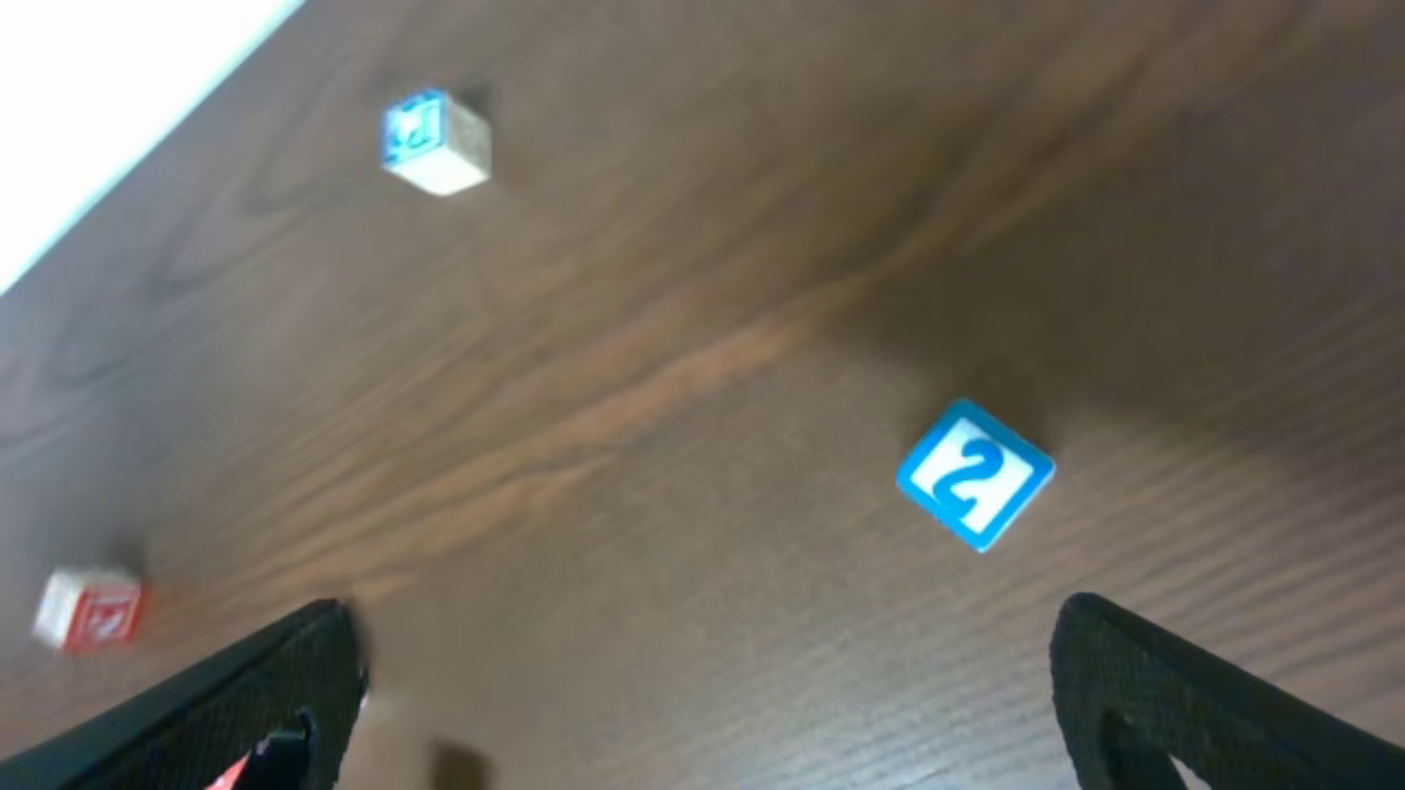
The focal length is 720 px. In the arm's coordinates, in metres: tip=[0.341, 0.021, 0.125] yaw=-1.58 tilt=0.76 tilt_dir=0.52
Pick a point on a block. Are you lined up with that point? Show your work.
Block: at (973, 472)
Spot straight below the gripper: (892, 591)
Offset right in the image ≈ 0.028 m
Offset up in the image ≈ 0.032 m
Image right, in the arm's axes = (cos(yaw), sin(yaw)) = (cos(-1.58), sin(-1.58)) = (-0.009, -1.000)
Image up, in the arm's axes = (-sin(yaw), cos(yaw)) = (1.000, -0.009)
Move = offset right × image right + offset up × image up = 0.028 × (-0.009, -1.000) + 0.032 × (1.000, -0.009) = (0.032, -0.028) m
New position = tip + move = (0.341, 0.021) + (0.032, -0.028) = (0.373, -0.007) m
Length of the move = √(0.032² + (-0.028)²) = 0.043 m
Lined up (within 0.02 m)? 0.043 ≥ 0.02, so no
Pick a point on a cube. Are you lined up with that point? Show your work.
Cube: at (91, 604)
Spot straight below the gripper: (892, 591)
Offset right in the image ≈ -0.388 m
Offset up in the image ≈ -0.021 m
Image right, in the arm's axes = (cos(yaw), sin(yaw)) = (cos(-1.58), sin(-1.58)) = (-0.009, -1.000)
Image up, in the arm's axes = (-sin(yaw), cos(yaw)) = (1.000, -0.009)
Move = offset right × image right + offset up × image up = -0.388 × (-0.009, -1.000) + (-0.021) × (1.000, -0.009) = (-0.018, 0.388) m
New position = tip + move = (0.341, 0.021) + (-0.018, 0.388) = (0.323, 0.409) m
Length of the move = √((-0.018)² + 0.388²) = 0.388 m
Lined up (within 0.02 m)? 0.388 ≥ 0.02, so no
